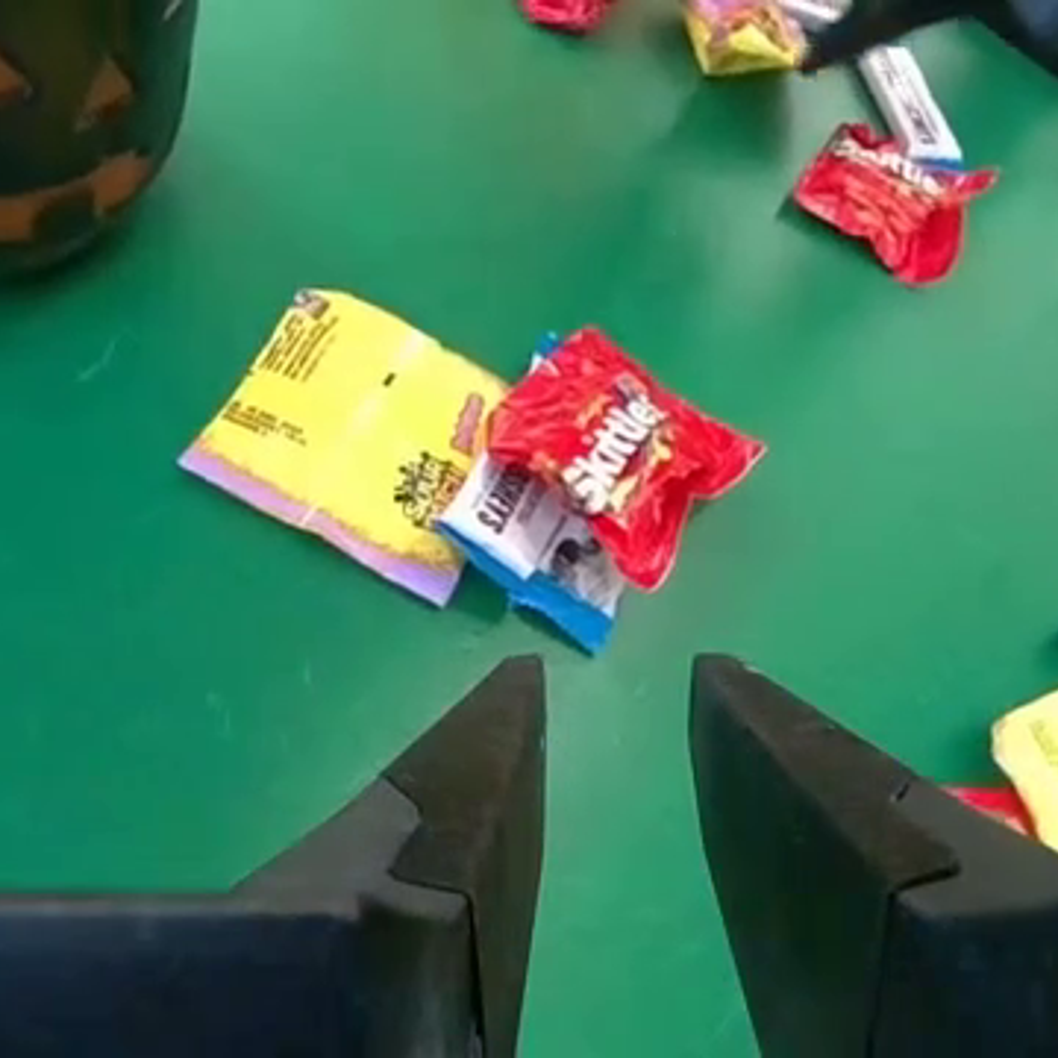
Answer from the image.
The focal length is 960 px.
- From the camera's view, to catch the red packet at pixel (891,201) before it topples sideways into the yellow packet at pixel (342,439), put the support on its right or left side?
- left
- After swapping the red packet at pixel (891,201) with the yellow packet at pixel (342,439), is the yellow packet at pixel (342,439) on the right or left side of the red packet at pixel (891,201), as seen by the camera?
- right
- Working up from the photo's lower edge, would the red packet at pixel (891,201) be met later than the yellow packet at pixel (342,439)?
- yes
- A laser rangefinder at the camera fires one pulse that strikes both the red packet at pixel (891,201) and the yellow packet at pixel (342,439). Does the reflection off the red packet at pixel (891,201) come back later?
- yes
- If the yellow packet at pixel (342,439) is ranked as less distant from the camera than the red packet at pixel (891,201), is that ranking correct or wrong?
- correct
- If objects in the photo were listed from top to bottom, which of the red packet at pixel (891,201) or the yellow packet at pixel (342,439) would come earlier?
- the red packet
